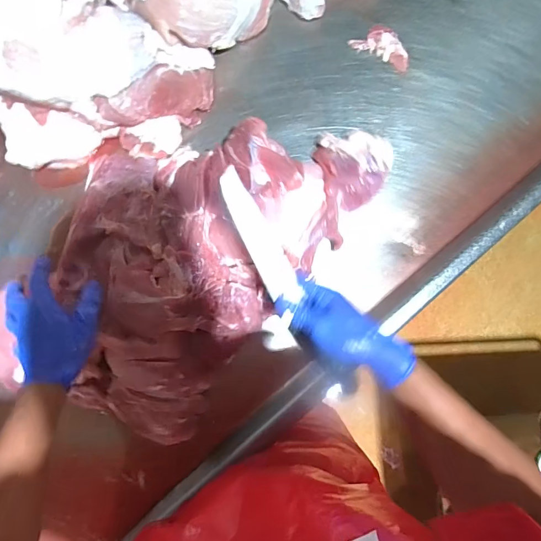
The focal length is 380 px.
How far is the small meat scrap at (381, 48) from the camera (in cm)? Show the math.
Edge pixels: (348, 41), (407, 69)
Real span ~ 10.7 cm
Span in the image = sqrt((407 - 348)**2 + (69 - 41)**2) = 65 px
Depth = focal length * real span / span in the image = 380 * 10.7 / 65 = 62.6 cm
